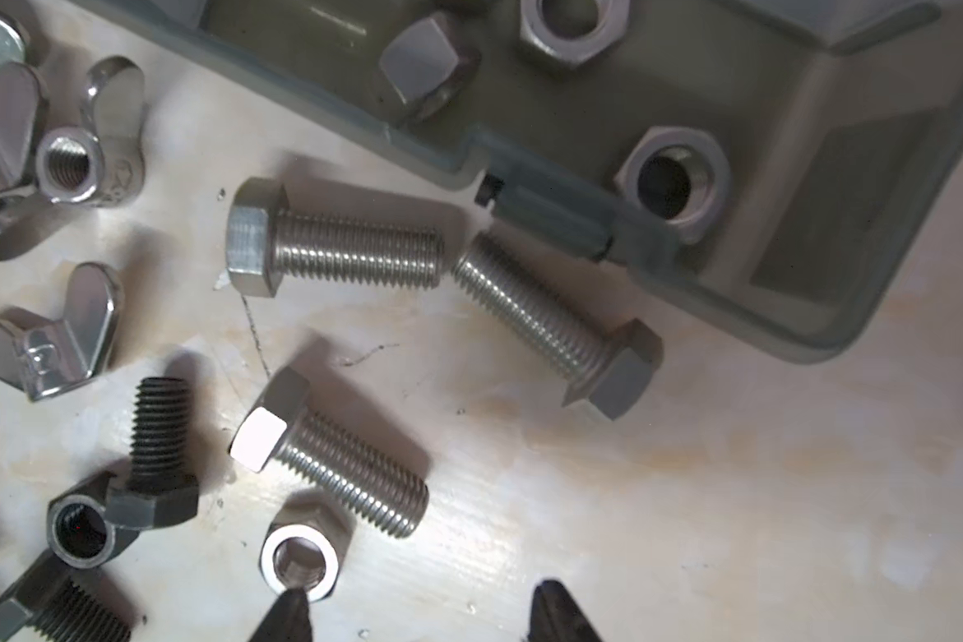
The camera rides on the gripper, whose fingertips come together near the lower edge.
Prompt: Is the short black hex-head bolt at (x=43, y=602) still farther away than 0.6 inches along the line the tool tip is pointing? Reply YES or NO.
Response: YES

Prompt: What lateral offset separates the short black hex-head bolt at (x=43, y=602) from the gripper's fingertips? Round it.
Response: 4 inches to the left

